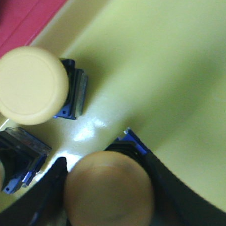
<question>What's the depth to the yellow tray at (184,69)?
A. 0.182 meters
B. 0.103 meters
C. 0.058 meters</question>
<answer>A.</answer>
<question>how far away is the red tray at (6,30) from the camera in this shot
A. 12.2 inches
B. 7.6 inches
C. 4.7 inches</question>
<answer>B.</answer>
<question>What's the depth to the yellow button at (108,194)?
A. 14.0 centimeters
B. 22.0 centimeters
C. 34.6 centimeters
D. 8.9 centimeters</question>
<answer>D.</answer>
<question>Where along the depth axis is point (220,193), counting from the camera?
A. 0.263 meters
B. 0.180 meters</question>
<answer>B.</answer>
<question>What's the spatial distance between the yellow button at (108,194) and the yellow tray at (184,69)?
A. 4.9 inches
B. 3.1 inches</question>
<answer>A.</answer>
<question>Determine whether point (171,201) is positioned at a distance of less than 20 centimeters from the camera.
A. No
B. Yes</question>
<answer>B.</answer>
